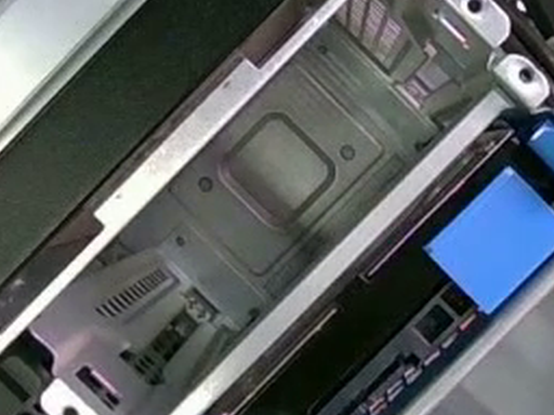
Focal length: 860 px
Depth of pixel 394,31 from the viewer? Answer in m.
Somewhere near 0.242 m.
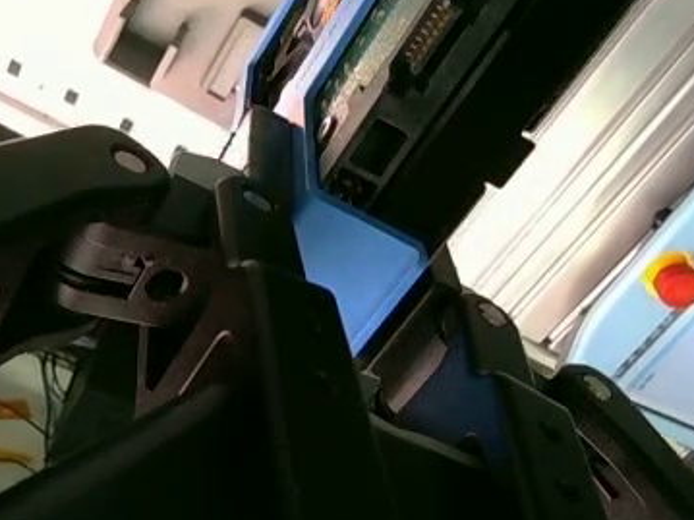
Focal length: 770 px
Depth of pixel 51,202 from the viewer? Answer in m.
Somewhere near 0.091 m.
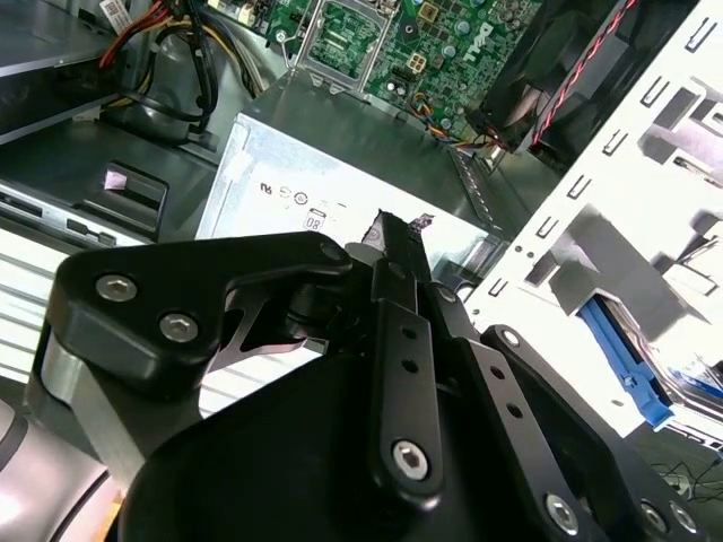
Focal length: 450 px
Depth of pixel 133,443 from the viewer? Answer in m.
Somewhere near 0.064 m.
